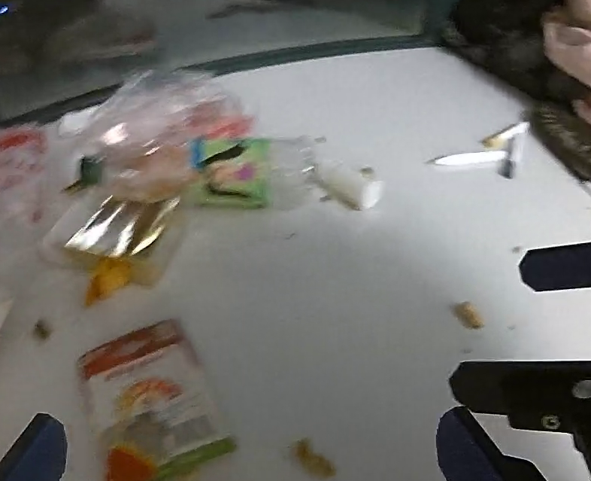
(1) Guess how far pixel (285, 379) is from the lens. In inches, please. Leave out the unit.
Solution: 12.3
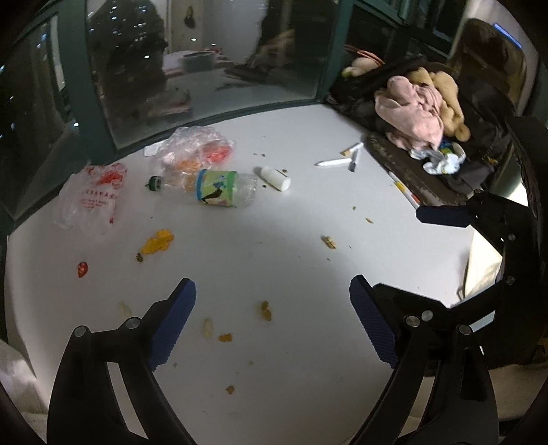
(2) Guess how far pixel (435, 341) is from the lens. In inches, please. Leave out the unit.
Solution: 2.1
